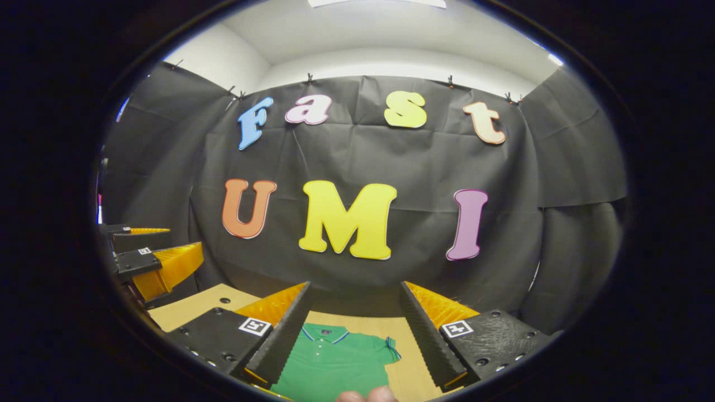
How much distance separates the camera from the point at (470,275) in cm? Answer in JSON. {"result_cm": 59.1}
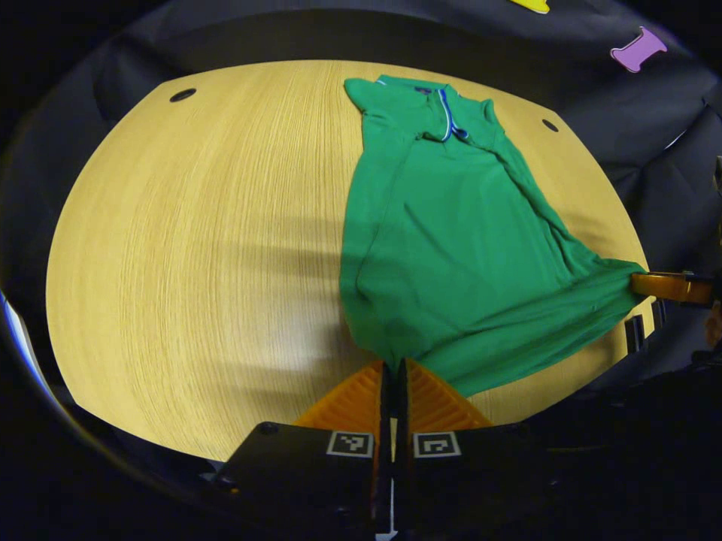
How much distance separates the camera from the point at (252,395) in cm? Answer in JSON. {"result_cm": 16.0}
